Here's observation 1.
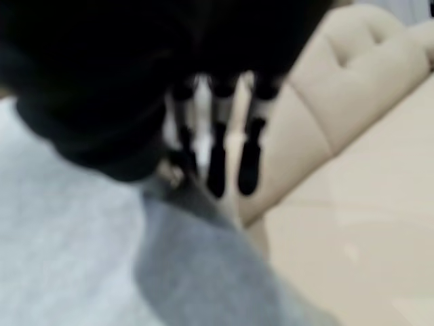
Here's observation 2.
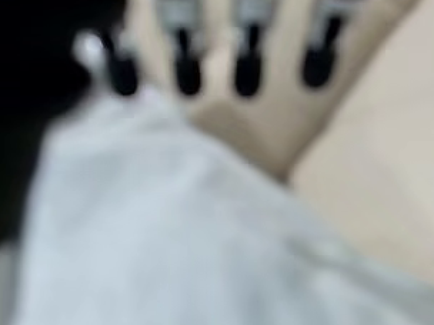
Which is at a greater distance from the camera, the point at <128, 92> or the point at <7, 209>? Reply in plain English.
Of the point at <128, 92> and the point at <7, 209>, the one farther from the camera is the point at <128, 92>.
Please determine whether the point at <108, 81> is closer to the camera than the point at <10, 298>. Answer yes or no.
no
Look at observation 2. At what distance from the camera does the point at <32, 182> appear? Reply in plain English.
The depth at the point at <32, 182> is 70 millimeters.
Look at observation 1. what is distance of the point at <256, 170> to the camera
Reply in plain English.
The point at <256, 170> has a depth from the camera of 115 millimeters.
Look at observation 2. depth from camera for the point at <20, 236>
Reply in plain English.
The depth of the point at <20, 236> is 74 millimeters.
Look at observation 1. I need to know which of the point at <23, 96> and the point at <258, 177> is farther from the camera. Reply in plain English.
Between the point at <23, 96> and the point at <258, 177>, the more distant from the lens is the point at <258, 177>.
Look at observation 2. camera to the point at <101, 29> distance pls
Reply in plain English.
The range from the camera to the point at <101, 29> is 63 millimeters.
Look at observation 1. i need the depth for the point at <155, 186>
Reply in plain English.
The range from the camera to the point at <155, 186> is 114 millimeters.
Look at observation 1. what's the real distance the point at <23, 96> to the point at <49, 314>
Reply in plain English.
Between the point at <23, 96> and the point at <49, 314>, the distance is 112 millimeters.
